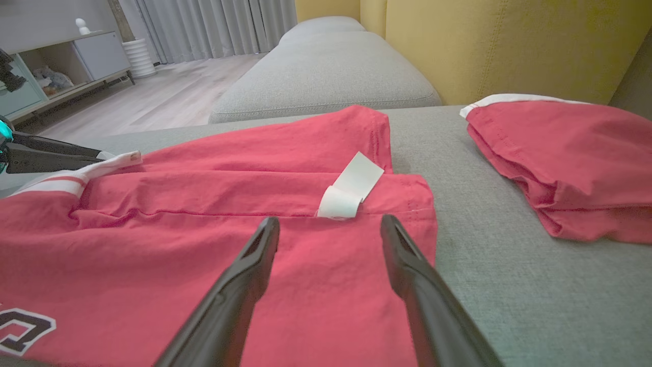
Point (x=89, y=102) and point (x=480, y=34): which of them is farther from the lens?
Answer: Point (x=89, y=102), by depth.
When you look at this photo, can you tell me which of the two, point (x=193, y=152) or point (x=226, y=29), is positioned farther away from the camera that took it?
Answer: Point (x=226, y=29) sits farther back.
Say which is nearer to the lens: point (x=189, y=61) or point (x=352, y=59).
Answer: Point (x=352, y=59), by the look of it.
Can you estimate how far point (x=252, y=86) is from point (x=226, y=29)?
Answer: Straight line: 128.5 inches.
